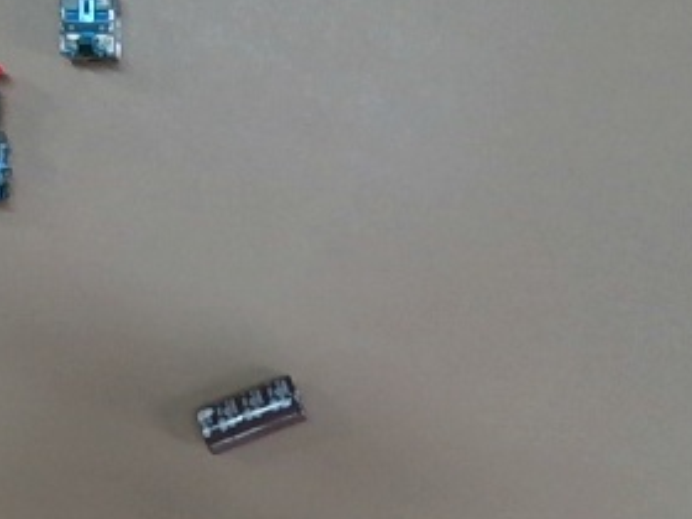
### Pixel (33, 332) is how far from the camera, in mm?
Roughly 568 millimetres from the viewpoint.

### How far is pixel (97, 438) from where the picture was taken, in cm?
Approximately 57.9 centimetres.

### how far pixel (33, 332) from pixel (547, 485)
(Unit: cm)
Roughly 33.6 centimetres in a straight line.

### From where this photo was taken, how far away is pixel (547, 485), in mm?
The depth is 617 millimetres.

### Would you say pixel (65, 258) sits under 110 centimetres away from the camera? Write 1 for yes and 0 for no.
1

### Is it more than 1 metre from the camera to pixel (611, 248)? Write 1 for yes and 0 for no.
0

